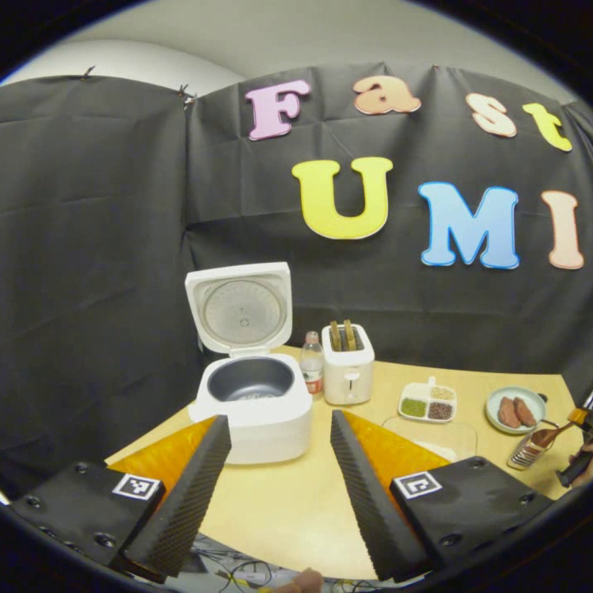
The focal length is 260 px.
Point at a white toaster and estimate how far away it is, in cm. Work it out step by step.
Position in the image: (346, 365)
Opposite edges: (323, 366), (372, 363)
Size in pixels = sqrt((372 - 323)^2 + (366 - 363)^2) = 49 px
True size: about 12.9 cm
Depth = focal length * true size / size in pixels = 260 * 12.9 / 49 = 68.4 cm
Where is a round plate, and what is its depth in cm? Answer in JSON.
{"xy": [492, 400], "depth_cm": 52.3}
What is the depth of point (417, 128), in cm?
62.4
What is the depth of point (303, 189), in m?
0.90
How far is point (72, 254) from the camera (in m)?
0.68
